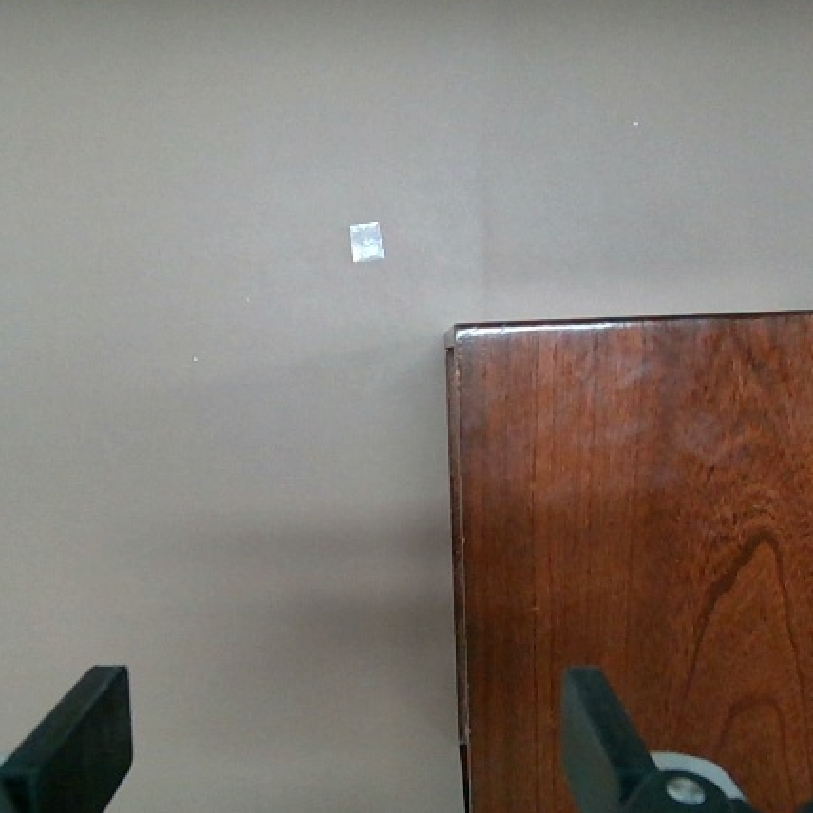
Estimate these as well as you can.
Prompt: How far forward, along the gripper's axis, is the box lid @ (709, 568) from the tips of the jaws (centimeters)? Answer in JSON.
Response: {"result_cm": 21.5}

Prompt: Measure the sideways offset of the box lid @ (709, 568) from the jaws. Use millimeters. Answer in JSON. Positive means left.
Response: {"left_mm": -175}

